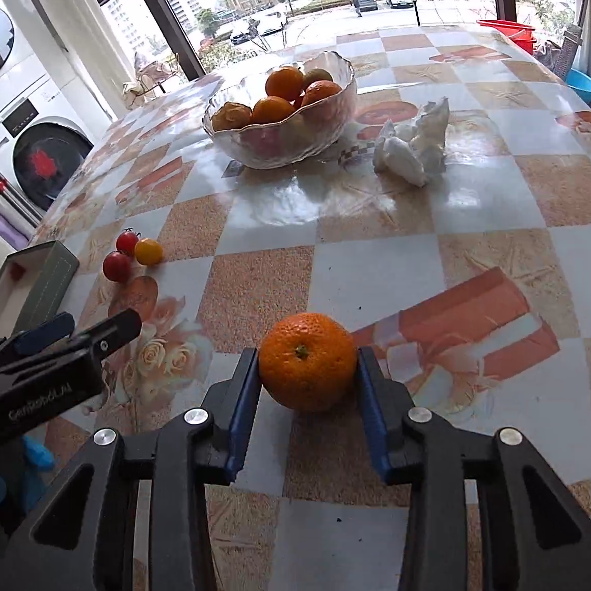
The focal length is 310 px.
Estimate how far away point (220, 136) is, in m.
0.190
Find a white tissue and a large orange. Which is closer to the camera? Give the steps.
White tissue: at (408, 150), depth ≈ 14.3 cm
Large orange: at (306, 358), depth ≈ 10.1 cm
Comparison: 10.1 < 14.3
Closer to the camera: large orange
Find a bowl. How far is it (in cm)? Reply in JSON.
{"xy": [315, 126], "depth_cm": 18.2}
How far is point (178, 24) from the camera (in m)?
1.161
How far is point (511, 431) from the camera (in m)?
0.062
